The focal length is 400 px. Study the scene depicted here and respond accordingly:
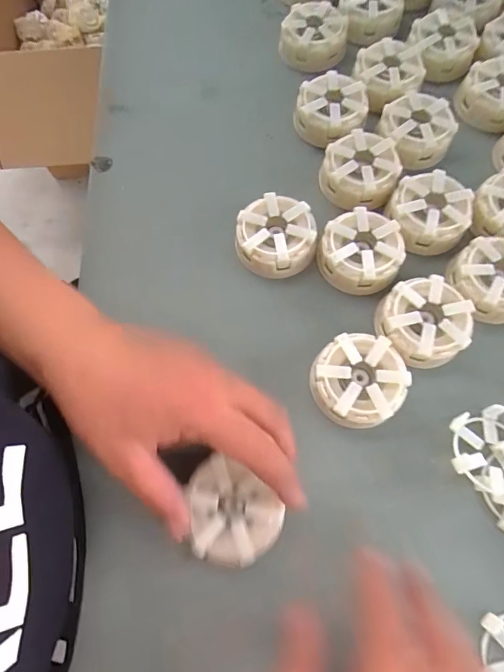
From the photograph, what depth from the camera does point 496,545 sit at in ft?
0.831

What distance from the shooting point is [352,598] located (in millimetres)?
200

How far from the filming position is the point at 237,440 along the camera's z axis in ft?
0.721

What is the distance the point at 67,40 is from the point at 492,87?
100.7 cm

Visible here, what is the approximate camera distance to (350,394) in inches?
10.26

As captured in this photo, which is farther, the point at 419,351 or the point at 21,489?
the point at 419,351

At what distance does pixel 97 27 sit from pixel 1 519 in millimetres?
1167

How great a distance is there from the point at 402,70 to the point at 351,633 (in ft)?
1.305

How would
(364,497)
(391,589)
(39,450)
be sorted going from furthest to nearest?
(364,497), (39,450), (391,589)

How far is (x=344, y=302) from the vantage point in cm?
31.2

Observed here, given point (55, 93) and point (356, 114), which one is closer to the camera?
point (356, 114)

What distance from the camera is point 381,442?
0.277m

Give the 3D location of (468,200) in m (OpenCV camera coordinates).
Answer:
(0.162, -0.101, 0.302)

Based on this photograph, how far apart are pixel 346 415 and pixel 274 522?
0.080 metres

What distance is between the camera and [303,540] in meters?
0.262

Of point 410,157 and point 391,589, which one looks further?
point 410,157

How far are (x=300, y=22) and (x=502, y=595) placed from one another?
462mm

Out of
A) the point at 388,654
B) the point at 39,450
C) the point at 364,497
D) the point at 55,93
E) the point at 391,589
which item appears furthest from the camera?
the point at 55,93

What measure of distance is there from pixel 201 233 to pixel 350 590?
1.629 ft

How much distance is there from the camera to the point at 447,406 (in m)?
0.280

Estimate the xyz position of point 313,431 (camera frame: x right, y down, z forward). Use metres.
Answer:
(0.043, 0.067, 0.283)

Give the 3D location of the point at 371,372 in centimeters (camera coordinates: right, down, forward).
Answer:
(7.9, 2.4, 26.8)

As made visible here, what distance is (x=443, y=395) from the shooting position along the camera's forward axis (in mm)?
283
